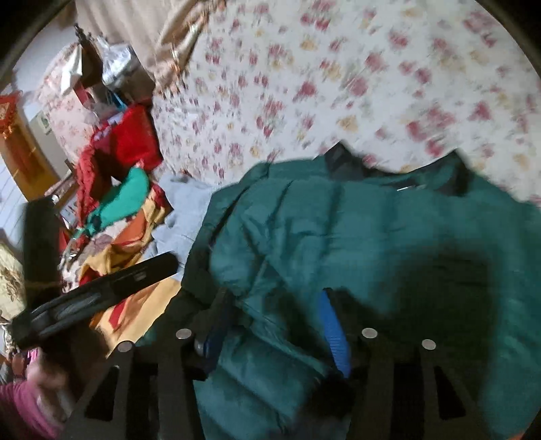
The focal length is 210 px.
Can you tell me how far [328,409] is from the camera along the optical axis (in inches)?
4.48

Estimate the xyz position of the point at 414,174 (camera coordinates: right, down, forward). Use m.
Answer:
(0.150, -0.069, 0.176)

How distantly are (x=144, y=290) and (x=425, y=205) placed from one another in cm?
43.1

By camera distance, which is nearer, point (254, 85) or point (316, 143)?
point (316, 143)

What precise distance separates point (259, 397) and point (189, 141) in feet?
1.846

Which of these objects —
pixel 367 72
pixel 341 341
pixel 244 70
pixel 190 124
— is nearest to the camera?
pixel 341 341

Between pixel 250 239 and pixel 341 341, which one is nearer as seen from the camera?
pixel 341 341

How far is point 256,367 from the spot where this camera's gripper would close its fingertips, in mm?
82

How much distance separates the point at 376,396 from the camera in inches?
1.69

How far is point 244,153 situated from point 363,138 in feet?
0.728

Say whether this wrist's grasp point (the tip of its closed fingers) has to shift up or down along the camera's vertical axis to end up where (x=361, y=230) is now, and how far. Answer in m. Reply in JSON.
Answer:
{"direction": "up", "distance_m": 0.043}

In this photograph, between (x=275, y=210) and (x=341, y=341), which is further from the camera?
(x=275, y=210)

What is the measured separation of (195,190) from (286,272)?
342 mm

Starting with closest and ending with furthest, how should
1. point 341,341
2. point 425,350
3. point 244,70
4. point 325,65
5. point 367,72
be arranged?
point 425,350 → point 341,341 → point 367,72 → point 325,65 → point 244,70

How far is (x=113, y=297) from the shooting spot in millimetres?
93

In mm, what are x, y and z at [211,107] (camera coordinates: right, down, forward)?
(-146, -319, 416)

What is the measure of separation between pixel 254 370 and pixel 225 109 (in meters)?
0.472

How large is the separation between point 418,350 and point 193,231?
1.138 ft

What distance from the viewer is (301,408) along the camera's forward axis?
0.123 meters

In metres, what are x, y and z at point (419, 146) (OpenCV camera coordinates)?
(0.176, -0.112, 0.185)

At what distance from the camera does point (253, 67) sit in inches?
11.22

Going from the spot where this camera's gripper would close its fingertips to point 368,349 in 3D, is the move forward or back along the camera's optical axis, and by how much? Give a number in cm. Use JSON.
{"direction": "back", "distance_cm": 6.3}

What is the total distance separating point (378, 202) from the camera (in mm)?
143

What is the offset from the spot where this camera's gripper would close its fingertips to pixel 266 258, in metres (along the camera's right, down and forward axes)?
(-0.006, -0.020, 0.055)

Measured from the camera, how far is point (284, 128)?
0.976 feet

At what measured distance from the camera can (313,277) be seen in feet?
0.501

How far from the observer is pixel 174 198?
45.4 centimetres
